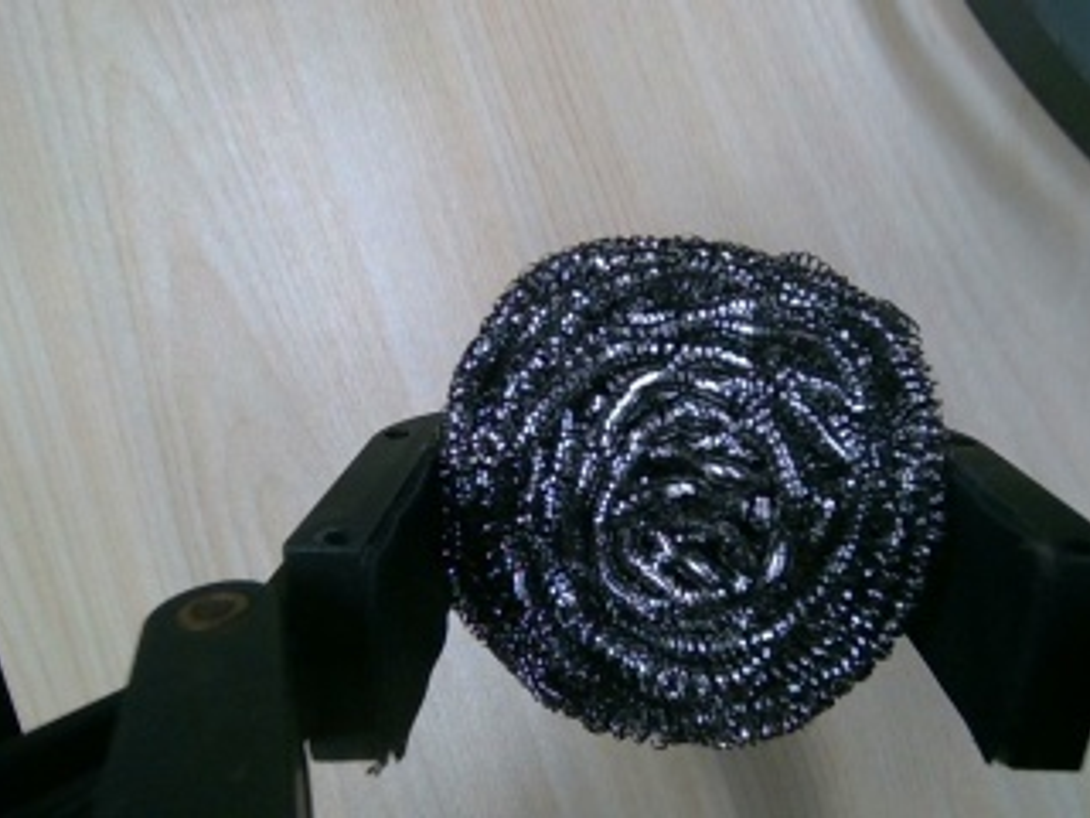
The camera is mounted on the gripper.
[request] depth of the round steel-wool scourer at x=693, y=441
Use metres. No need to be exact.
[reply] 0.06 metres
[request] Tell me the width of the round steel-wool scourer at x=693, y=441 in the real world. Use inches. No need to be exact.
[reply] 2 inches
